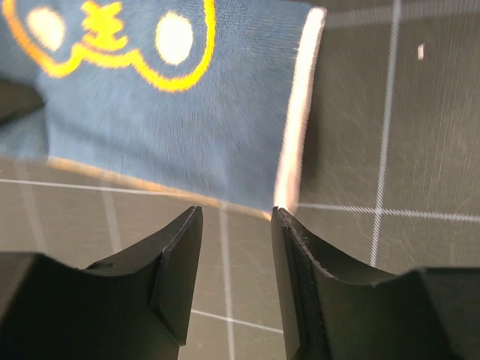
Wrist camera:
> how far to the towel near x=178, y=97 from the fingertips
Reply in plain English.
Right now, the towel is 8.6 cm from the gripper tips.
